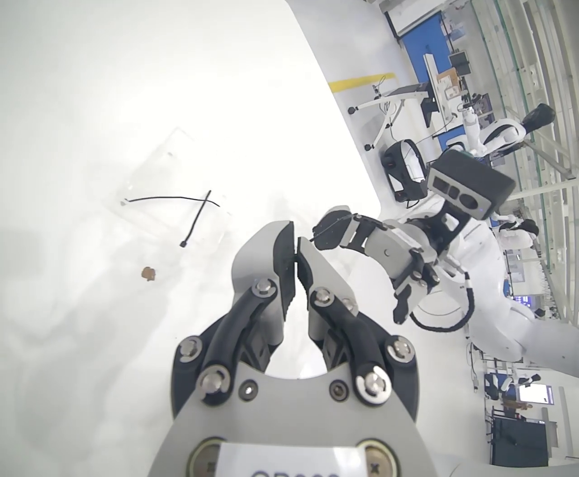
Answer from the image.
Find which of the spot at (151, 359) and the spot at (403, 7) lies farther from the camera.
spot at (403, 7)
Distance from the spot at (403, 7) to the spot at (514, 164), in centimetres? A rough figure will do.
414
What is the true 3D distance from the spot at (489, 145) to the spot at (353, 31), in centimetres? A rough figure will do.
240
